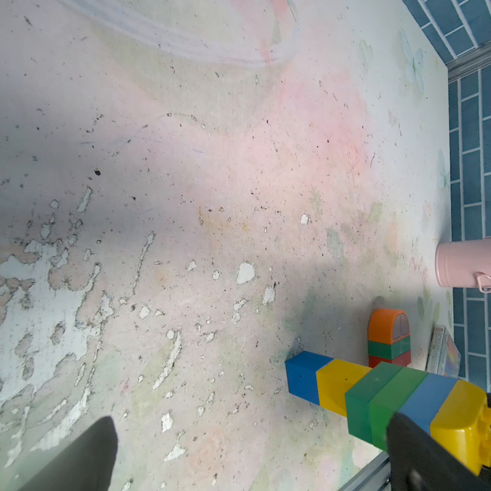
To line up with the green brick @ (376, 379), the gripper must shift right.
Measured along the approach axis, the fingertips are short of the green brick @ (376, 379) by 10.3 centimeters.
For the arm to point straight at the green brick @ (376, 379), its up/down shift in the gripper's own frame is 9.8 centimeters down.
